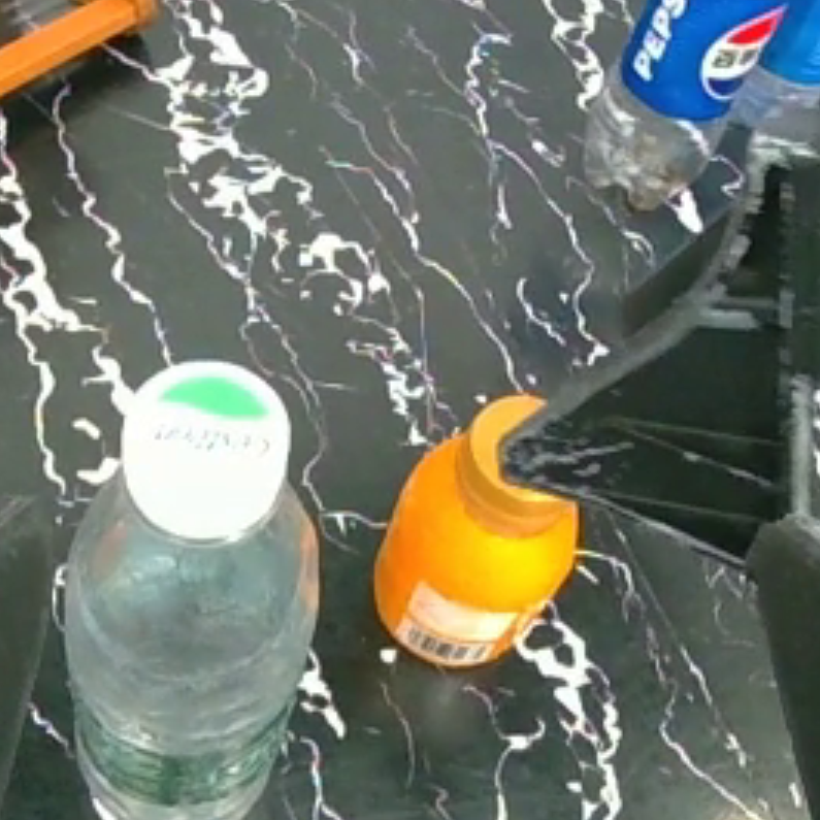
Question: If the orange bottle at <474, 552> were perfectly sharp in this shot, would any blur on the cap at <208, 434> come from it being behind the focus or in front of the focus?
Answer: in front of the focus

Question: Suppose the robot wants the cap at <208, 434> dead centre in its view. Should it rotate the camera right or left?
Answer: left

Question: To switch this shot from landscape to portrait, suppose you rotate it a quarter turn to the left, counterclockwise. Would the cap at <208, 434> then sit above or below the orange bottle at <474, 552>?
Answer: below

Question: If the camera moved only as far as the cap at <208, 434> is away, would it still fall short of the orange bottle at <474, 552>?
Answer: yes

